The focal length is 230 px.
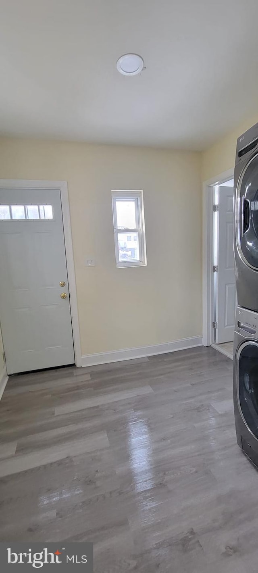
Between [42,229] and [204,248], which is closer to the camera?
[42,229]

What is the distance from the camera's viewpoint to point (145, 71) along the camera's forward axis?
5.05 feet

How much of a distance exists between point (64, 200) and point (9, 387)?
2.10 meters

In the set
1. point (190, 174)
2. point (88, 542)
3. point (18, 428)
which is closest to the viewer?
point (88, 542)

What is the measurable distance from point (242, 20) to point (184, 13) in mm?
324

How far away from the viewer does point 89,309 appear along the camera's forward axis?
9.12ft

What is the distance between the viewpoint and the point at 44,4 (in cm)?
109

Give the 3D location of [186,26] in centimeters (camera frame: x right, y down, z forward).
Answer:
(31, -138, 124)

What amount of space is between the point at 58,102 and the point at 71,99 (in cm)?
12

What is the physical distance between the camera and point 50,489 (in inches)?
53.9

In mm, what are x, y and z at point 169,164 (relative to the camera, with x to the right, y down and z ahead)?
(493, -1486, 2830)

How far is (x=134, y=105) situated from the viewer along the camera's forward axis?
1.89 metres

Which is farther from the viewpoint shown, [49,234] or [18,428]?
[49,234]

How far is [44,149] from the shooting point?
8.00ft

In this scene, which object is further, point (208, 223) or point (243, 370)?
point (208, 223)

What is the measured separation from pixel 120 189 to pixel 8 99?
127cm

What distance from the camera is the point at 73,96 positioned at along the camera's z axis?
1.75 metres

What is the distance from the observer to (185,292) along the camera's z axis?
313cm

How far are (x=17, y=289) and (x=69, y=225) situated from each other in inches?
36.2

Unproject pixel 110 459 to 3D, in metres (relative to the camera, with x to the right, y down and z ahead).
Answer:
(-0.12, 1.15, 1.55)

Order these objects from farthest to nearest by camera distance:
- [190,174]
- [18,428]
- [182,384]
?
[190,174] → [182,384] → [18,428]

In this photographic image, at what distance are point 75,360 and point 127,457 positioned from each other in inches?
57.3

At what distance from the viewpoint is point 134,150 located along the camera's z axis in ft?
8.82
